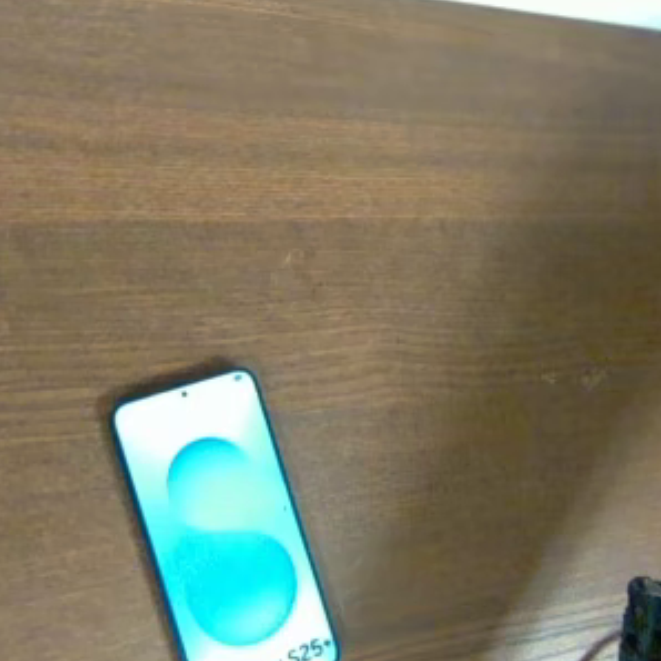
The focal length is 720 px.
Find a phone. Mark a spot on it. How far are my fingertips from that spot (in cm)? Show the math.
Where the fingertips would meet: pixel (287, 623), depth ≈ 9.5 cm
Phone: pixel (245, 602), depth ≈ 34.9 cm
Forward = object depth − fingertip depth = 34.9 − 9.5 = 25.4 cm
Right of the fingertips ≈ -2.3 cm
Down from the fingertips ≈ 8.0 cm
Distance = √(forward² + right² + down²) = √(25.4² + (-2.3)² + 8.0²) = 26.7 cm
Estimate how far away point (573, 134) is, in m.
0.487
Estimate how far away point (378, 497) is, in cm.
39.4
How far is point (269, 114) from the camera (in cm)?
40.3
